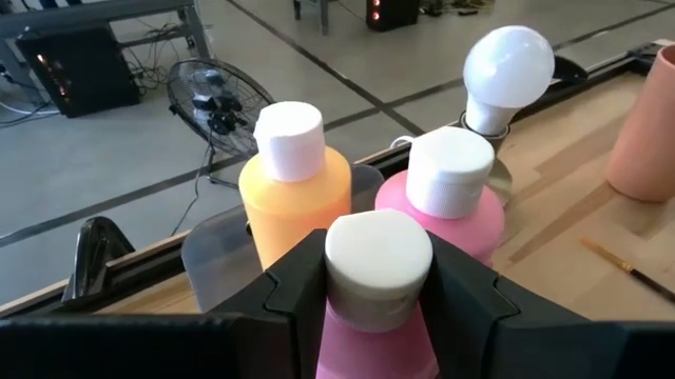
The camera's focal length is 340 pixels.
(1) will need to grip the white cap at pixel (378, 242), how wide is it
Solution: 24 mm
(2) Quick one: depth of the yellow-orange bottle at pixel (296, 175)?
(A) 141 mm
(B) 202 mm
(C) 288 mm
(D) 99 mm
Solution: A
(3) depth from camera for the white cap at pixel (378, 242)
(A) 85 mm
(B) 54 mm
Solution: A
